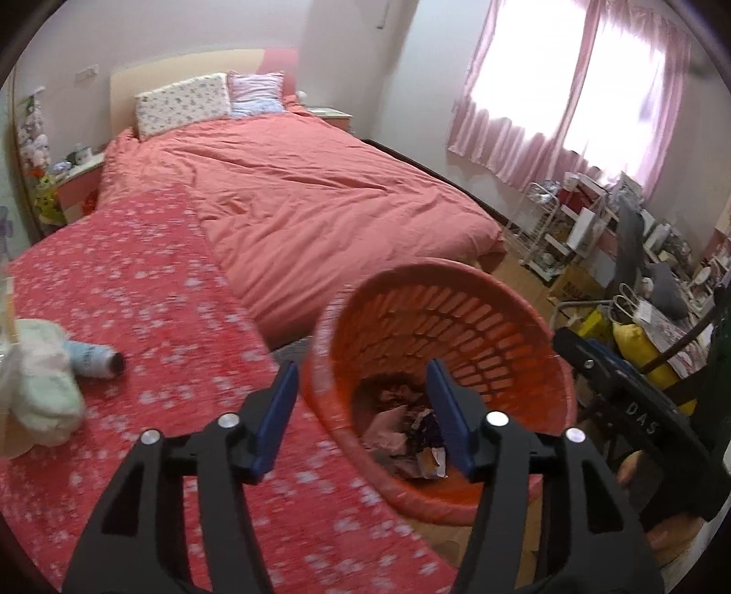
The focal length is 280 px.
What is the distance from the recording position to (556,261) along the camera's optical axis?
170.2 cm

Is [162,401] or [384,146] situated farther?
[384,146]

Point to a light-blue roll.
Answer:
(94, 358)

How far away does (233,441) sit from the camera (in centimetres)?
6.2

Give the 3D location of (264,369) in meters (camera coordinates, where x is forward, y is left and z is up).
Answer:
(0.183, 0.069, -0.049)

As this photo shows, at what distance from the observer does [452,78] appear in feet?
6.185

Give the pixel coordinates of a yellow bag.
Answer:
(639, 342)

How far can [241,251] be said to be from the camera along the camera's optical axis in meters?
0.609

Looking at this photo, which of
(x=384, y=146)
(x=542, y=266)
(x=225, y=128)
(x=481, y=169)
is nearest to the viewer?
(x=225, y=128)

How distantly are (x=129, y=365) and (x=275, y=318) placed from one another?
0.399 m

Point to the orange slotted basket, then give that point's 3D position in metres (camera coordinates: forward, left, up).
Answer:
(502, 329), at (0.331, -0.178, -0.038)

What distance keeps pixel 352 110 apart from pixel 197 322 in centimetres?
299.7

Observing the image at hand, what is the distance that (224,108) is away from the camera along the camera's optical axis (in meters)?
1.412

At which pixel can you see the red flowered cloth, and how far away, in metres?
(137, 293), 0.196 metres

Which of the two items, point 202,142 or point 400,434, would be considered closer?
point 400,434

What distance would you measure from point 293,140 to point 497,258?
1.177 m

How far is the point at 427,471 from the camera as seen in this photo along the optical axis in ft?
1.153

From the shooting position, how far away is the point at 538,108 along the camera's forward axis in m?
1.480

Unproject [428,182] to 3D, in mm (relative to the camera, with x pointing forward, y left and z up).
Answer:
(1121, -277, 505)

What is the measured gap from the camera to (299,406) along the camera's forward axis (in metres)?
0.172

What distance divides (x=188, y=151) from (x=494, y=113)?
2242 millimetres
